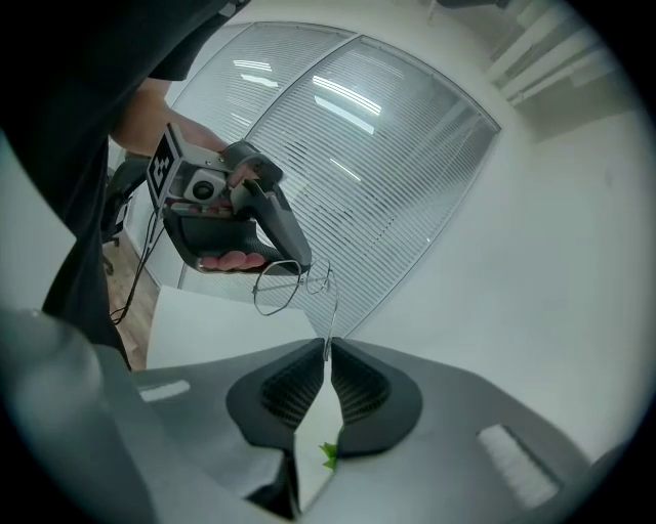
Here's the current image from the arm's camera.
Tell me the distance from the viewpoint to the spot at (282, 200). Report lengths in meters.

0.138 meters

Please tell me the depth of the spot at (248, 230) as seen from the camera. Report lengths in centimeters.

14.1 centimeters

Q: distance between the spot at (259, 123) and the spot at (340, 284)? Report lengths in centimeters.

85.1 centimeters

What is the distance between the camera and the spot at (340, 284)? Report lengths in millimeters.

672 millimeters

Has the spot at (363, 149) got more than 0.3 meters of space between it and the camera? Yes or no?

Yes

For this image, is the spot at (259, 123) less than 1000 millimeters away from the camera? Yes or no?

Yes

